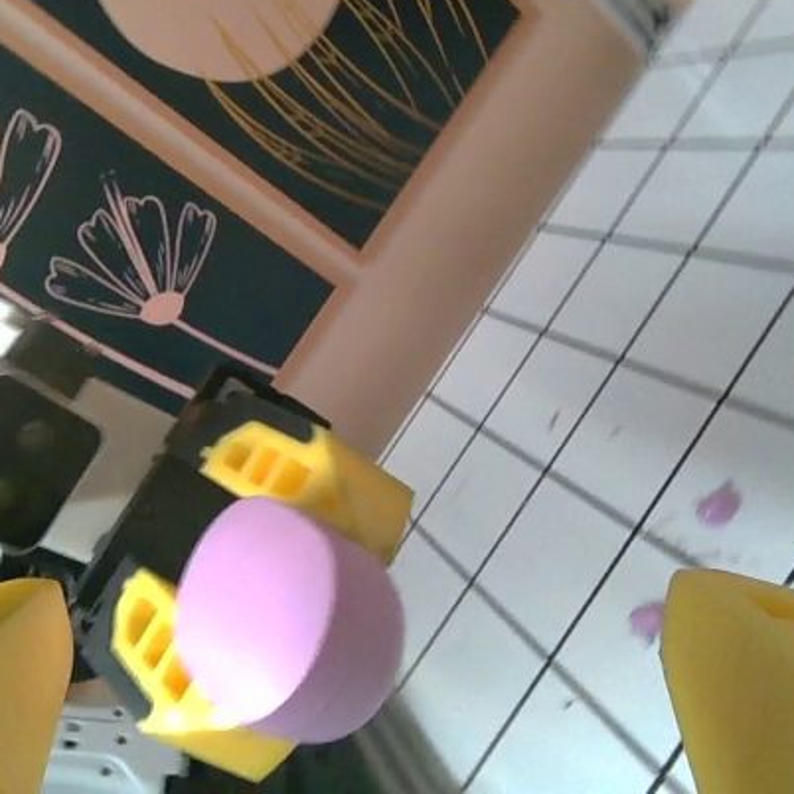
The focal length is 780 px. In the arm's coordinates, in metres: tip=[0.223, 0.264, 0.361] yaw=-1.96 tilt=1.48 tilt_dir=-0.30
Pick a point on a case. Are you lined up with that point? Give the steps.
Case: at (289, 619)
Where the gripper would land if lowered straight down: right of the picture
Gap right in the picture ≈ -0.041 m
Gap up in the picture ≈ 0.032 m
Picture right, in the arm's axes = (cos(yaw), sin(yaw)) = (cos(-1.96), sin(-1.96)) = (-0.379, -0.925)
Picture up, in the arm's axes = (-sin(yaw), cos(yaw)) = (0.925, -0.379)
Move = gap right · picture right + gap up · picture up = -0.041 · (-0.379, -0.925) + 0.032 · (0.925, -0.379) = (0.045, 0.026) m
Target = tip + move = (0.223, 0.264) + (0.045, 0.026) = (0.268, 0.290) m
Distance to move = √(0.045² + 0.026²) = 0.052 m
Lined up (within 0.02 m)? 0.052 ≥ 0.02, so no
